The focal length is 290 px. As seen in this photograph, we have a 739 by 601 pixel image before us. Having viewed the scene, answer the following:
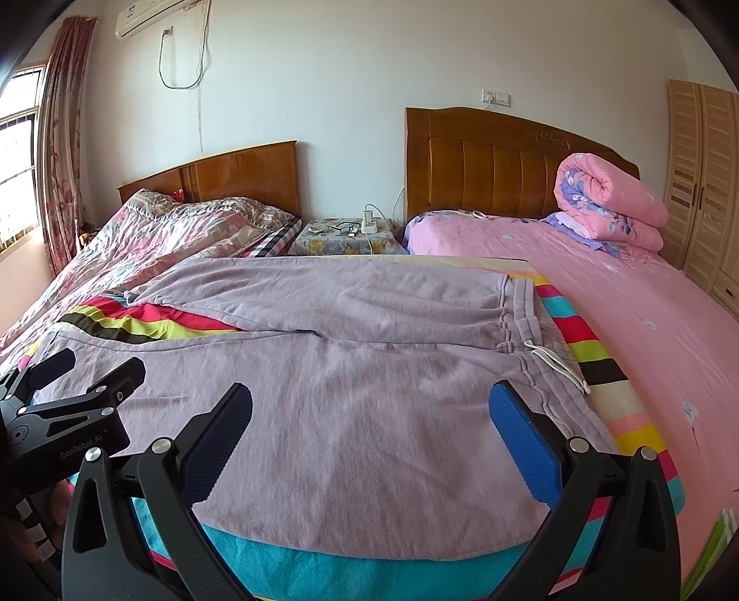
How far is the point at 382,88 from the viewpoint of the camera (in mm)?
1250

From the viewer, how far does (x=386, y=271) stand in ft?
1.753

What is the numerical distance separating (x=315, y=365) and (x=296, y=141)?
5.024 feet

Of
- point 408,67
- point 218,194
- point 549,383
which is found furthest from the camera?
point 218,194

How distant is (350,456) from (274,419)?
0.090 meters

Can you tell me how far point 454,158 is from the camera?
1316 mm

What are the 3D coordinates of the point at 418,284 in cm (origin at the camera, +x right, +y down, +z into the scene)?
(8.1, -3.6, 49.2)

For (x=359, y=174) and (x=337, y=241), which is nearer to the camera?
(x=337, y=241)

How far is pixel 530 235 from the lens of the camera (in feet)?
3.706

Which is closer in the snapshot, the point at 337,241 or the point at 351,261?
the point at 351,261

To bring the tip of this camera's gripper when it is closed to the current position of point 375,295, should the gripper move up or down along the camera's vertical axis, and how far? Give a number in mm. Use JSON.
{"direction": "up", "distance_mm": 52}

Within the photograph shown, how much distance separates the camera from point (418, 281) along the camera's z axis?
50.2 centimetres

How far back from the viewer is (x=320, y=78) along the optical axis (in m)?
1.212

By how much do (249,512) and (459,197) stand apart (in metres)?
1.543

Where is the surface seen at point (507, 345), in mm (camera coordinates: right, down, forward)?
(176, 52, 339)

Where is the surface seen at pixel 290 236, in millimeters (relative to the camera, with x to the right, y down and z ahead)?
(-419, -354, 1405)

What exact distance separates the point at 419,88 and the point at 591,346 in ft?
5.127

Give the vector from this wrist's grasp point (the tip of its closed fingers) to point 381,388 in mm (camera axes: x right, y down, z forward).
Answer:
(9, 53, 173)

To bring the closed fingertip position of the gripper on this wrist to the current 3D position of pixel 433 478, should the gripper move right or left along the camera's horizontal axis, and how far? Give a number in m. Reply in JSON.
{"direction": "right", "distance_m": 0.052}

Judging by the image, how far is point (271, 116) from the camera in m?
1.324

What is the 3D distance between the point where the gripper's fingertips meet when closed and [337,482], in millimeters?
142

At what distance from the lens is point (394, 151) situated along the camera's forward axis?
1.447 metres

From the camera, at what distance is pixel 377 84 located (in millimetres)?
1236

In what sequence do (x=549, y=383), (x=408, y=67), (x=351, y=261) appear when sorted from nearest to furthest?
(x=549, y=383) → (x=351, y=261) → (x=408, y=67)

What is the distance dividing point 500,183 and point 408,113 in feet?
2.054

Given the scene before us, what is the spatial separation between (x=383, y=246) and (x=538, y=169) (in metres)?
1.031

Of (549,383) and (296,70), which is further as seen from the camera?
(296,70)
